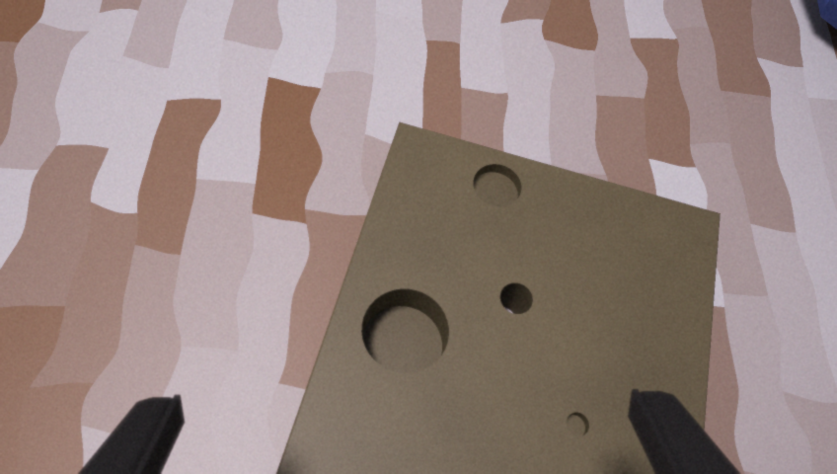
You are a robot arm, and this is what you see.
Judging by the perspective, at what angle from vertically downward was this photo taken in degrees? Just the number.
27
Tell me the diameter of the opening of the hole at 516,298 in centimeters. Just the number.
1
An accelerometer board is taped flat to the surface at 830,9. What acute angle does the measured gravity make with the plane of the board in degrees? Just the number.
27
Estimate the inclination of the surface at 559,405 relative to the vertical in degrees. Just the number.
90
